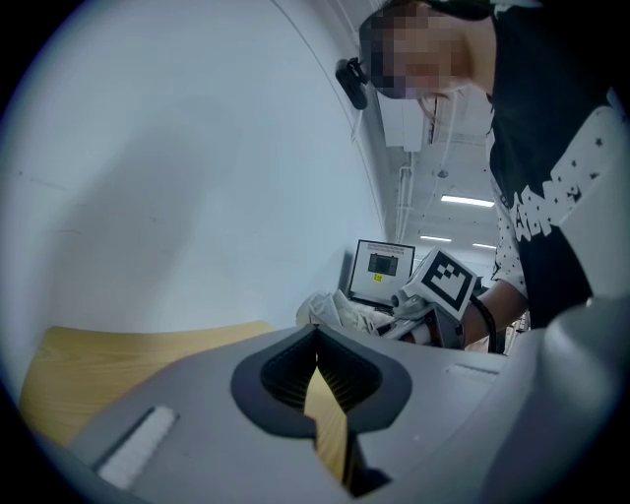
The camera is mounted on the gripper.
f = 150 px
- real distance the small monitor at (383, 271) to the umbrella at (330, 308): 37.8 in
- real distance the surface at (230, 272) to the surface at (210, 338): 7.2 in
- real distance the surface at (289, 130) to the surface at (255, 169): 10.0 in
- real distance the surface at (381, 164) to the surface at (285, 292): 128.9 in
- depth reading for the small monitor at (383, 271): 39.1 in
- range to the umbrella at (330, 308): 6.4 in
